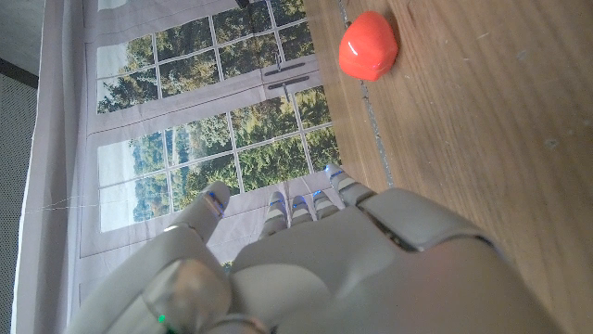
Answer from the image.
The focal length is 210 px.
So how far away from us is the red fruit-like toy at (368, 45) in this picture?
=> The camera is 20.7 centimeters from the red fruit-like toy at (368, 45).
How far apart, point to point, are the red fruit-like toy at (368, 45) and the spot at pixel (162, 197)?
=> Around 59.1 centimeters.
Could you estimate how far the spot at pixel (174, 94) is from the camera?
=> Somewhere near 63.5 centimeters.
